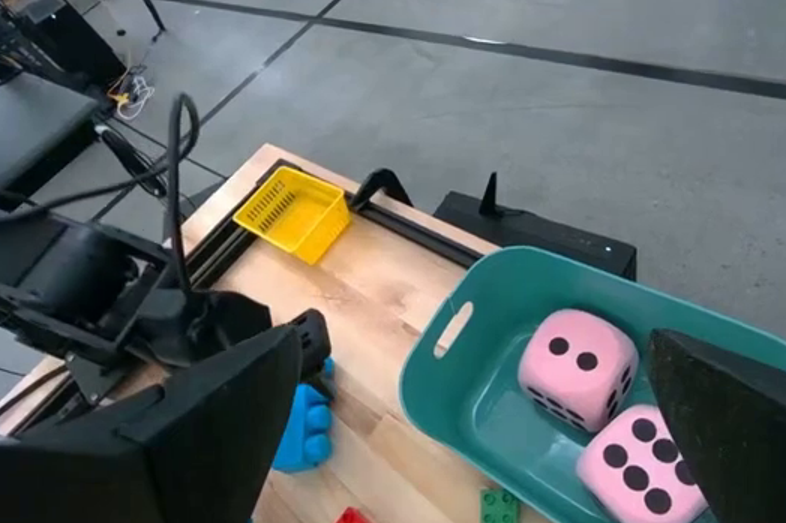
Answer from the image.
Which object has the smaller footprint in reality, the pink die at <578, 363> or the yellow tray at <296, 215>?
The pink die
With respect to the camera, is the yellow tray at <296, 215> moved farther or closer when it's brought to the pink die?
Closer
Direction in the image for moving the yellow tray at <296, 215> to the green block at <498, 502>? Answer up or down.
Down
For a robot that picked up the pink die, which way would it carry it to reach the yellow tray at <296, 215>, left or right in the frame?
Left
